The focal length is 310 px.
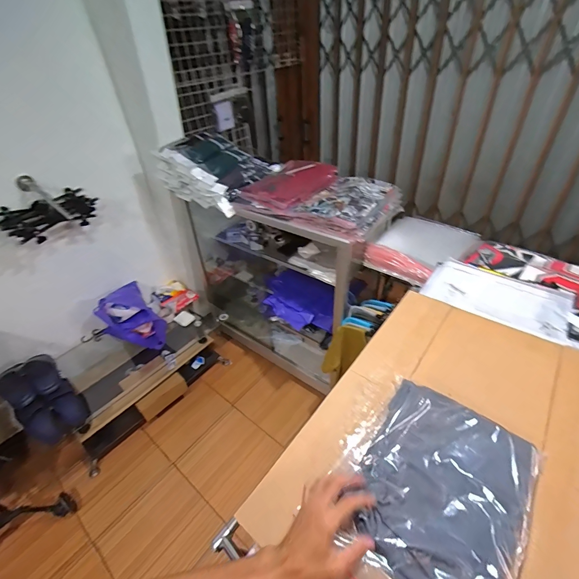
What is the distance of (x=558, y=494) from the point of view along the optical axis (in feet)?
1.810

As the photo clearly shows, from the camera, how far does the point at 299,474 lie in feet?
1.912

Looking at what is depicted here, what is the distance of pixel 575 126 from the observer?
1515 millimetres

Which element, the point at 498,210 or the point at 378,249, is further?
the point at 498,210

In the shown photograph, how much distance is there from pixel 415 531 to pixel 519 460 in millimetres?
225

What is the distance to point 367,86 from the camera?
2046 millimetres

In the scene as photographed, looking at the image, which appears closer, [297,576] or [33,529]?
[297,576]

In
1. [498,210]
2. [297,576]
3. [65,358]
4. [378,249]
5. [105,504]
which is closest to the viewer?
[297,576]

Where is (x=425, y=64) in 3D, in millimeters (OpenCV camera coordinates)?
(758, -1253, 1748)

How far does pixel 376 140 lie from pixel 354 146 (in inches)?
6.86

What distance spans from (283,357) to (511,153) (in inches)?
67.13

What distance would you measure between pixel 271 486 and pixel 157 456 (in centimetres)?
128.1

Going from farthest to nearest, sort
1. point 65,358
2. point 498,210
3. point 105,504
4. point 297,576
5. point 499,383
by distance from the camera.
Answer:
point 498,210 → point 65,358 → point 105,504 → point 499,383 → point 297,576

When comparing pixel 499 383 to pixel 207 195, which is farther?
pixel 207 195

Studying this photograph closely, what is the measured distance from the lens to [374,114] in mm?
2122

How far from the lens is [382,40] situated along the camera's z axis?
5.987ft

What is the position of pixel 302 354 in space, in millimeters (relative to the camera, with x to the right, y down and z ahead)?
(75, 377, 1839)

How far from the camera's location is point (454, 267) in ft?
3.303

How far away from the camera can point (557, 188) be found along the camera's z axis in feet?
5.495

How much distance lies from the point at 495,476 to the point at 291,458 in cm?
35.0

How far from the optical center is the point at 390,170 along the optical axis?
2.196 meters

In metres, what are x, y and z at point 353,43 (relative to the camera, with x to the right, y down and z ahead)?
(0.396, -1.528, 1.955)

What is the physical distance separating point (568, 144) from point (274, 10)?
193.7cm
